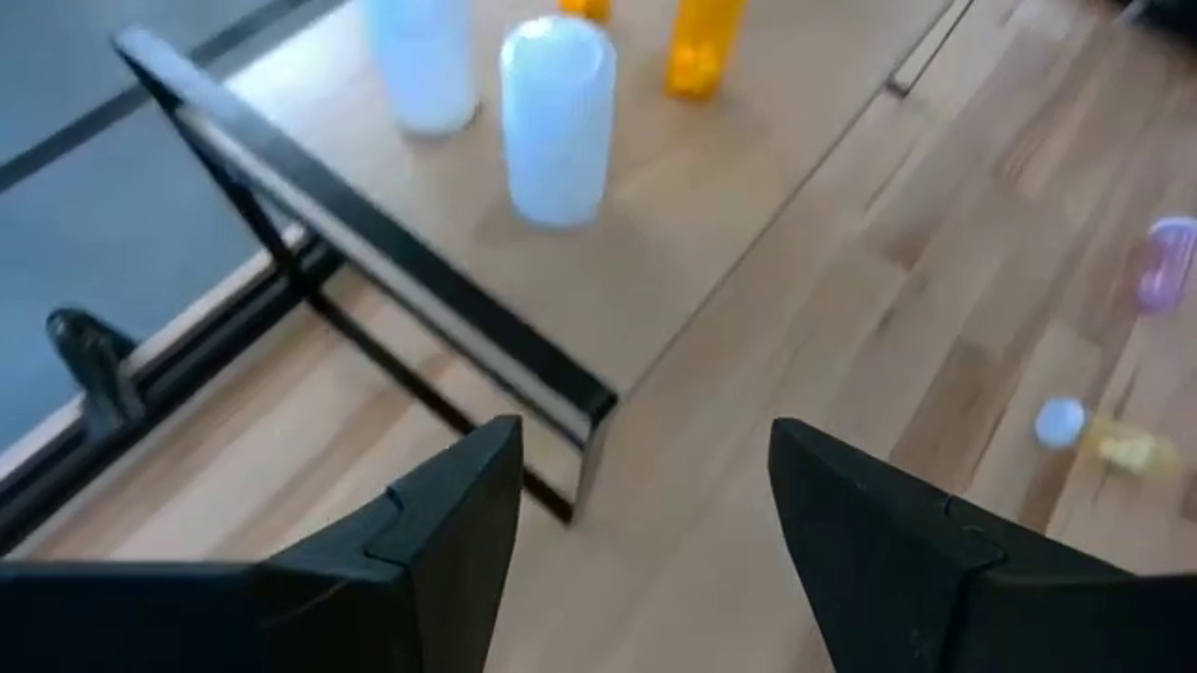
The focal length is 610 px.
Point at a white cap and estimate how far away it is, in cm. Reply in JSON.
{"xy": [1061, 417], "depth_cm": 34.0}
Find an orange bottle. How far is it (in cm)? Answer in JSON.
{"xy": [692, 83], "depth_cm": 23.5}
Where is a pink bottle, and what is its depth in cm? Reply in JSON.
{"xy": [1162, 253], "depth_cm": 39.9}
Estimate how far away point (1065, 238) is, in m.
0.414
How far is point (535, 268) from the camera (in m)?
0.203
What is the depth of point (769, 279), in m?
0.383
